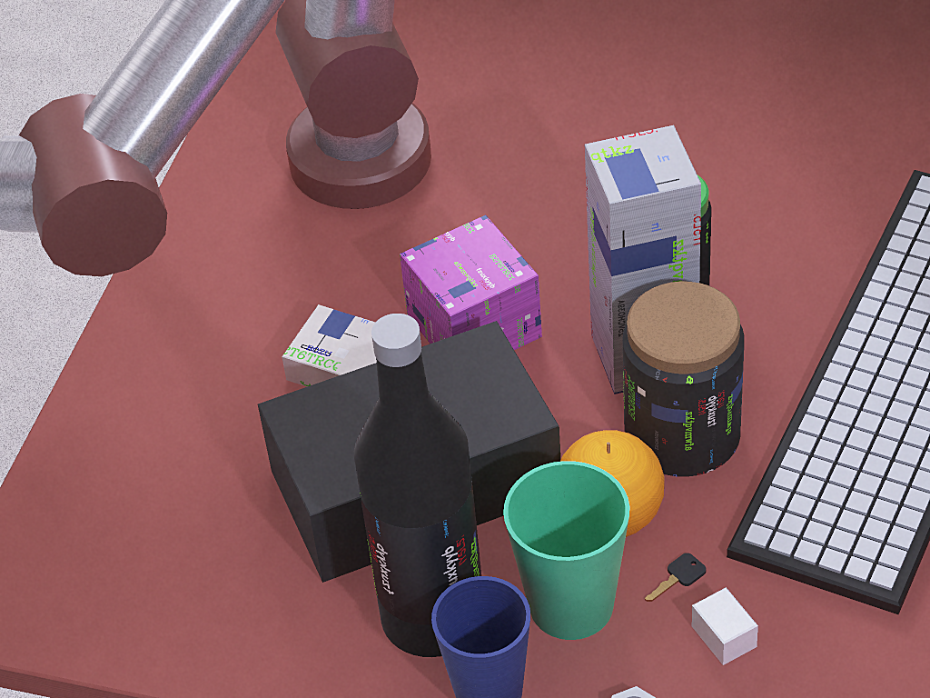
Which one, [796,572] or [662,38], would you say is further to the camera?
[662,38]

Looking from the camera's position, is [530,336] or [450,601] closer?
[450,601]

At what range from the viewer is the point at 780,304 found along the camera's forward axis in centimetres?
175.5

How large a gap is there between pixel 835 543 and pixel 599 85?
555 mm

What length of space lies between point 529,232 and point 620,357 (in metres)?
0.20

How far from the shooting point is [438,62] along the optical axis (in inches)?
78.22

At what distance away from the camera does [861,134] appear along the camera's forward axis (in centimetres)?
188.4

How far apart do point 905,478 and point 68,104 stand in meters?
0.69

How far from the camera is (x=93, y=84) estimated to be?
2.96 metres

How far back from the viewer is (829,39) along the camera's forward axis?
1972 mm

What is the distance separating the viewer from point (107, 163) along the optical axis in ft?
5.22

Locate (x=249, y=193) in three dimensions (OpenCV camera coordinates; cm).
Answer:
(-18.7, -13.5, 188.5)

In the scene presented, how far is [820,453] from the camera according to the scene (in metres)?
1.63

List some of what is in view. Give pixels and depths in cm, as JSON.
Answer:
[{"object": "bottle", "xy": [413, 492], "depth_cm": 140.8}]

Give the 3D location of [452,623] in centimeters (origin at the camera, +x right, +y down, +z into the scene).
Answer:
(-0.8, 18.9, 148.9)

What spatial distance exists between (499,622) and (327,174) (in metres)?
0.50

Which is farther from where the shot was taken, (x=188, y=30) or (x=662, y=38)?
(x=662, y=38)

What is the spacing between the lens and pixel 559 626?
60.41 inches
